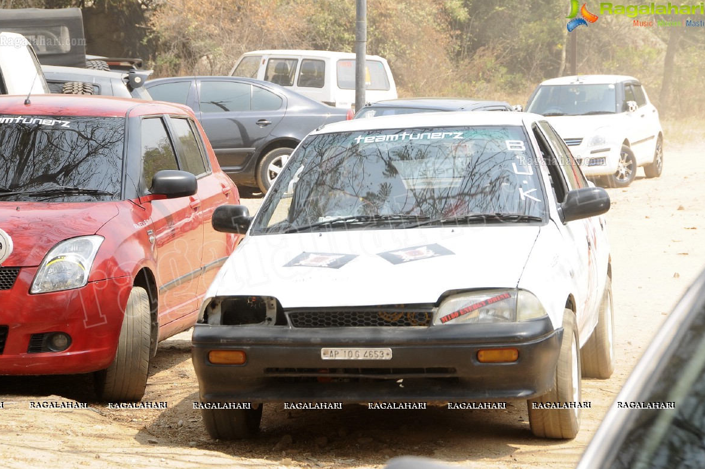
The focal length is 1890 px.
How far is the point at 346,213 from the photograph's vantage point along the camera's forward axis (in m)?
9.91

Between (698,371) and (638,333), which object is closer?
(698,371)

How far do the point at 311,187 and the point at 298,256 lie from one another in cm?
139

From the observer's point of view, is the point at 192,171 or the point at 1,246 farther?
the point at 192,171

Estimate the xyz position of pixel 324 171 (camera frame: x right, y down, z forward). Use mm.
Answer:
(-158, -347, 10492)

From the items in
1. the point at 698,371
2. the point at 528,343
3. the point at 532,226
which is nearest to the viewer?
the point at 698,371

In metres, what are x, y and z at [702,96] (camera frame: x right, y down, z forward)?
(14.10, -5.57, 76.07)

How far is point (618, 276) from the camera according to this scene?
19.2 metres

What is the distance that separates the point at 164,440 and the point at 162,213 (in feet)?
8.33

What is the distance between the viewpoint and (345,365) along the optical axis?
26.8 ft

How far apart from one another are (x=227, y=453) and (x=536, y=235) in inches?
71.4

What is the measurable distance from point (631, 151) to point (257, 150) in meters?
7.58

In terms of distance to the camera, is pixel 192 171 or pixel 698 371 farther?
pixel 192 171

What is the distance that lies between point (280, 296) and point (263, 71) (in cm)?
2996

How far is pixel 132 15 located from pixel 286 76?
806 inches

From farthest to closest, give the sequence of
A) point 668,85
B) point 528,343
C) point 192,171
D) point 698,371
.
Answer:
point 668,85, point 192,171, point 528,343, point 698,371

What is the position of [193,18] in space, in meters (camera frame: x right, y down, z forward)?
(-4.75, -6.44, 56.36)

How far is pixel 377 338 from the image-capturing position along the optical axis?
8.07 meters

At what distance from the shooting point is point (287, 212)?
10.2m

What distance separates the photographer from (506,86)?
261 ft

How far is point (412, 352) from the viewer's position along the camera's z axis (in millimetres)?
8024

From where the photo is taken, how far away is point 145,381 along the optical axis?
10679 mm

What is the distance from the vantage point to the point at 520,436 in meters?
9.07
